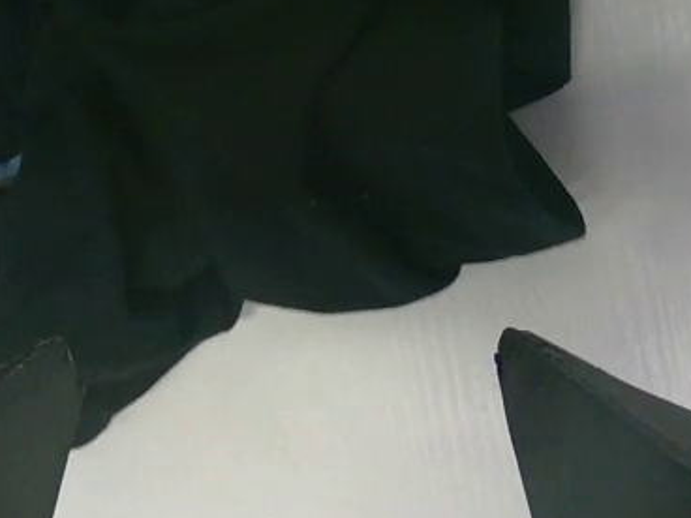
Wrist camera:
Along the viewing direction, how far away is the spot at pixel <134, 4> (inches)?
By my estimate, the spot at pixel <134, 4> is 6.9 inches from the camera.
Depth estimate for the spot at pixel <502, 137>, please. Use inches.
Relative to the camera, the spot at pixel <502, 137> sits at a depth of 6.6 inches.
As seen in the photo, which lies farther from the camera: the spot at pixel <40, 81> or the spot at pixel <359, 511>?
Seen from the camera, of the spot at pixel <40, 81> and the spot at pixel <359, 511> the further one is the spot at pixel <359, 511>.
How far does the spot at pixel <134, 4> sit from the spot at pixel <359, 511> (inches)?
Going straight from the spot at pixel <359, 511> to the spot at pixel <134, 4> covers 8.2 inches.
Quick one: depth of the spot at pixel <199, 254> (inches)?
The distance from the camera to the spot at pixel <199, 254> comes out to 8.9 inches.
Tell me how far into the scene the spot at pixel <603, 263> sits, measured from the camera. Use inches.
Measured from the camera, the spot at pixel <603, 263> is 8.7 inches away.
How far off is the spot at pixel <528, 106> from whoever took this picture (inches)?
From the viewpoint of this photo, the spot at pixel <528, 106> is 8.7 inches away.
